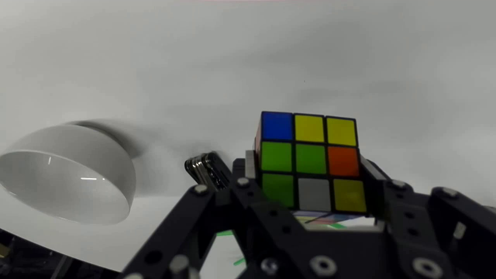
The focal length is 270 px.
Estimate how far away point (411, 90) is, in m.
0.271
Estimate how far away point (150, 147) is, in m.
0.363
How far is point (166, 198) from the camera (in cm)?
45.1
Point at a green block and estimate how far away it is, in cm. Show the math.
Position in the image: (310, 153)
Edge pixels: (296, 159), (325, 159)
Apparent size = 325 - 296 = 29 px
Actual size ≈ 1.7 cm
Distance from the camera = focal length * actual size / apparent size = 270 * 1.7 / 29 = 15.8 cm
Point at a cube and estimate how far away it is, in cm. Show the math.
Position in the image: (348, 188)
Edge pixels: (349, 179), (349, 211)
Apparent size = 211 - 179 = 32 px
Actual size ≈ 1.7 cm
Distance from the camera = focal length * actual size / apparent size = 270 * 1.7 / 32 = 14.3 cm
